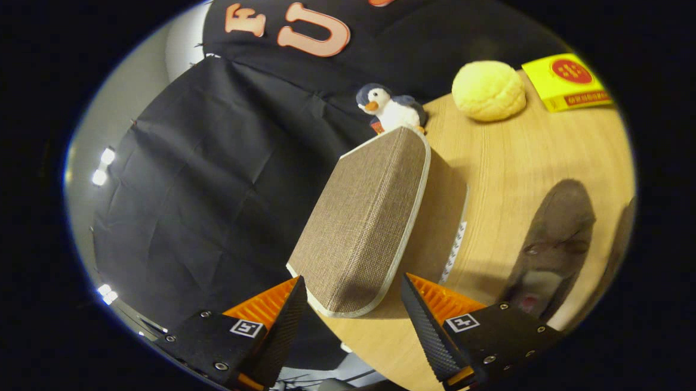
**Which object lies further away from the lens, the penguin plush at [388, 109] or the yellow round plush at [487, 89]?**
penguin plush

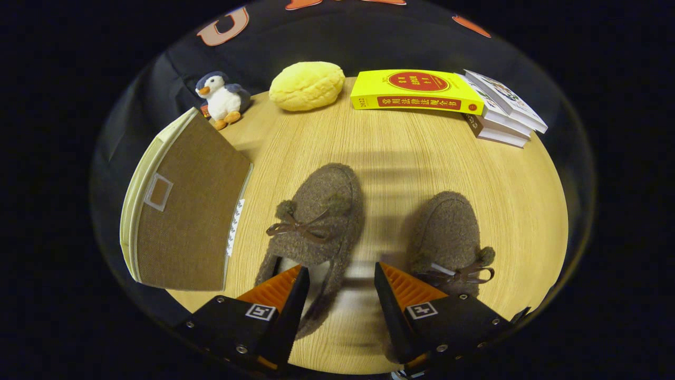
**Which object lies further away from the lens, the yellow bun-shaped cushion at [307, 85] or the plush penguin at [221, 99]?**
plush penguin

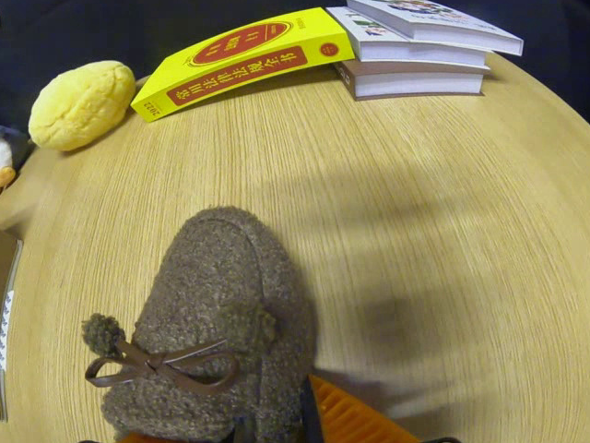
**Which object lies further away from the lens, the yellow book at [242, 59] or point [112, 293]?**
yellow book at [242, 59]

